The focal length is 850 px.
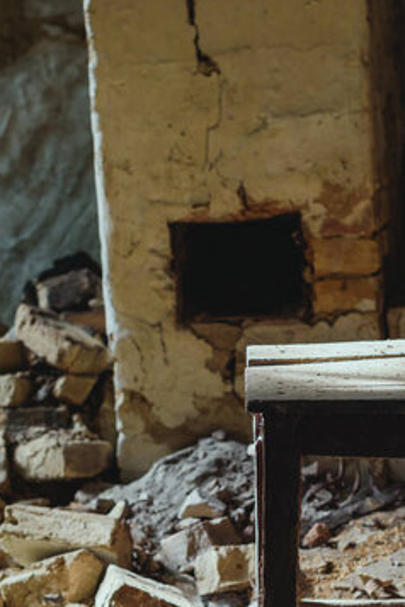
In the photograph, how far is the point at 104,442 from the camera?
12.7 feet

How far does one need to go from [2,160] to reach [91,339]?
114 inches

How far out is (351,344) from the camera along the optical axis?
2.16 metres

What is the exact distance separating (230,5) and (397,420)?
2376 mm

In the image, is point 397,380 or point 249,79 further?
point 249,79

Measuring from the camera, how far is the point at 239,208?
11.9ft

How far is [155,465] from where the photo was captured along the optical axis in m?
3.74

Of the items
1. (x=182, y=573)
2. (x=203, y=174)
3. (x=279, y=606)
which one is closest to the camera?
(x=279, y=606)

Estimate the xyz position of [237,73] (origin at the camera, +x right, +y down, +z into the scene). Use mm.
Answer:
(144, -945, 3543)

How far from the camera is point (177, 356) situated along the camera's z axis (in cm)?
374

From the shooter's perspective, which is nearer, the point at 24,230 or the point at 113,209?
the point at 113,209

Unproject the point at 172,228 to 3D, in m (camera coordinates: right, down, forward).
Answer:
(-0.13, -0.32, 3.73)

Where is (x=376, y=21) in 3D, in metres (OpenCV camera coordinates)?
(0.75, -1.22, 3.71)

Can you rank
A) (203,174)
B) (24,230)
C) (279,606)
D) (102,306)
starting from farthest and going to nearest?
(24,230), (102,306), (203,174), (279,606)

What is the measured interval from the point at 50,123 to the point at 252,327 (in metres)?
3.52

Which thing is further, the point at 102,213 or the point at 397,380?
the point at 102,213

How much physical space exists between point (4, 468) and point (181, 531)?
950mm

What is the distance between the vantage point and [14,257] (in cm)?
649

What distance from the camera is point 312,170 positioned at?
351cm

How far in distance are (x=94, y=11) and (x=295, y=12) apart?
0.86 meters

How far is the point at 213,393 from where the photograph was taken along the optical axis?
372 cm

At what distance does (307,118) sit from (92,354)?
1.49 metres

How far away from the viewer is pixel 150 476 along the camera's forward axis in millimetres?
3684
